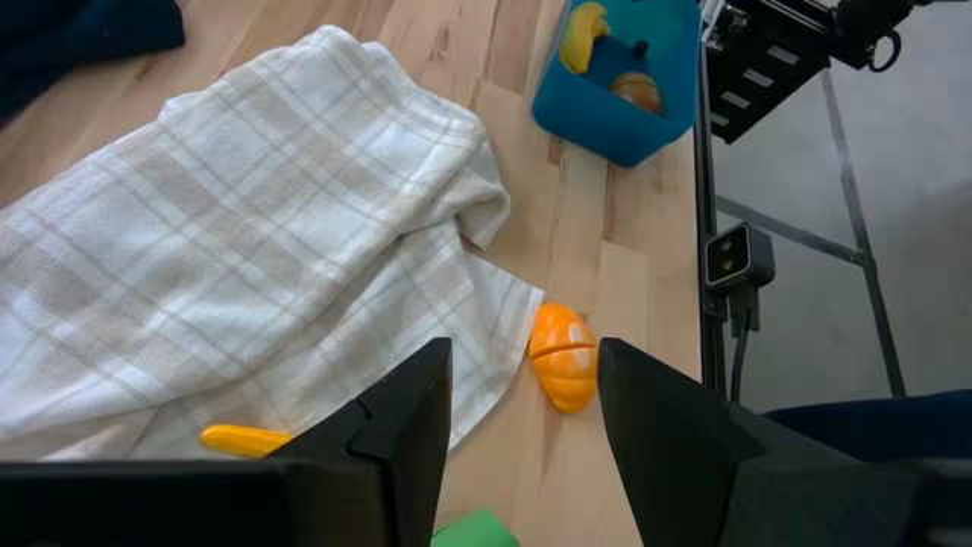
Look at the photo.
Reading the photo left to right like a line of English text, do you come to the dark navy cloth at pixel (58, 32) after or before the photo's centre? -> before
In an upside-down mirrored copy of this picture, flipped only top to bottom, which half holds the part of the dark navy cloth at pixel (58, 32): left or right? -> left
If a printed copy of the photo were rotated by 180 degrees twice, where would the checked cloth at pixel (237, 265) be, right or left? -> left
